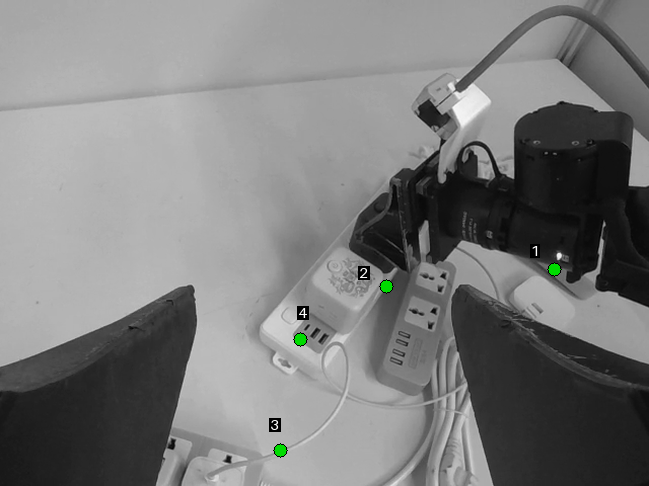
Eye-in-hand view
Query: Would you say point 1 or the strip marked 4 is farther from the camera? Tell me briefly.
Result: Point 1, by depth.
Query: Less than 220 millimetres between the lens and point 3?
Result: No
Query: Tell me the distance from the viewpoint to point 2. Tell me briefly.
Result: Somewhere near 509 millimetres.
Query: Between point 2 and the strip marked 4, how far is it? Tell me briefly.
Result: Just about 132 millimetres.
